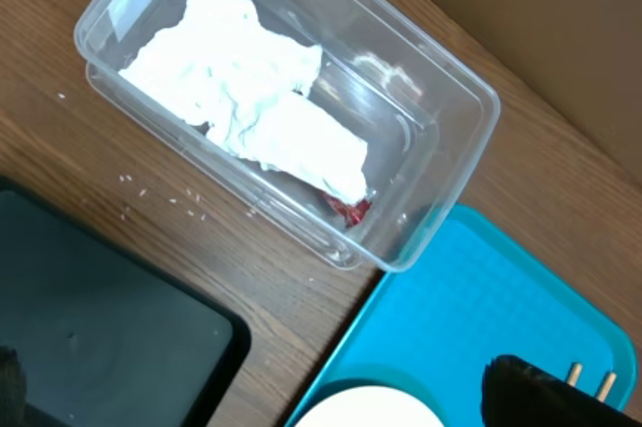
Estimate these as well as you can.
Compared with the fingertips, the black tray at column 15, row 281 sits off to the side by 21.0 cm left.
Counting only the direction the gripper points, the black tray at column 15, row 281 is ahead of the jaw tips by 27.2 cm.
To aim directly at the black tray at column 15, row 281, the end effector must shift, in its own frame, down.
